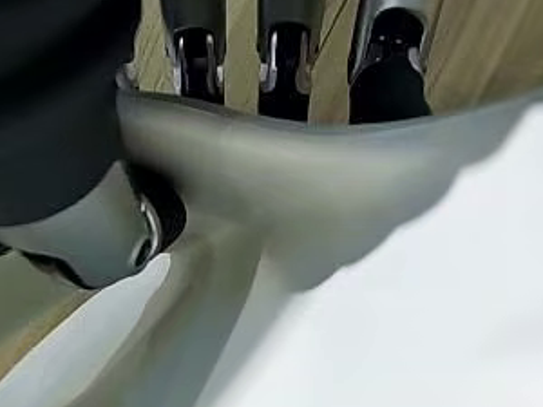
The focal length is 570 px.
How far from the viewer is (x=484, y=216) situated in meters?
0.10

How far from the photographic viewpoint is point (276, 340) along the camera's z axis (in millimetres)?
99

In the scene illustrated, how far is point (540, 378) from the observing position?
0.279ft

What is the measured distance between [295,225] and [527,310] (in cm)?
4.2

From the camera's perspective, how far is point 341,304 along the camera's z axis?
0.10m

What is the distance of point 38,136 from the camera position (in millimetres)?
68

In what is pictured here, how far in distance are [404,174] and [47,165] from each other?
61 millimetres

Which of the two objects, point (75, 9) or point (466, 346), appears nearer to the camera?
point (75, 9)

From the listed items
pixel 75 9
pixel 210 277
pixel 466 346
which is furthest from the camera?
pixel 210 277

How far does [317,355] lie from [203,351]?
0.86 inches

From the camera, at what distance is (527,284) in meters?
0.09

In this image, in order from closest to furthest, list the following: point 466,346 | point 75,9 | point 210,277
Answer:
point 75,9
point 466,346
point 210,277

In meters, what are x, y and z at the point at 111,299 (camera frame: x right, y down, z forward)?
(-0.040, 0.024, 0.142)

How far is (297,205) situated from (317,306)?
1.9cm

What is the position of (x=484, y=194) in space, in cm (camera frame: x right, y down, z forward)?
(3.7, -0.2, 10.3)

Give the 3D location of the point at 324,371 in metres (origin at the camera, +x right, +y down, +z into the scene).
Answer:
(0.008, 0.026, 0.092)

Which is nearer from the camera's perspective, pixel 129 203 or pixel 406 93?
pixel 129 203

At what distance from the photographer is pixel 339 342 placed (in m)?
0.10

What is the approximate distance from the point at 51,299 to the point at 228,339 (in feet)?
0.19

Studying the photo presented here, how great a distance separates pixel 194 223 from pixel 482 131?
0.06 metres

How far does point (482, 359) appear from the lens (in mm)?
88

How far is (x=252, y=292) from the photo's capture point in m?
0.11

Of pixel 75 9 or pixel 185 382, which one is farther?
pixel 185 382
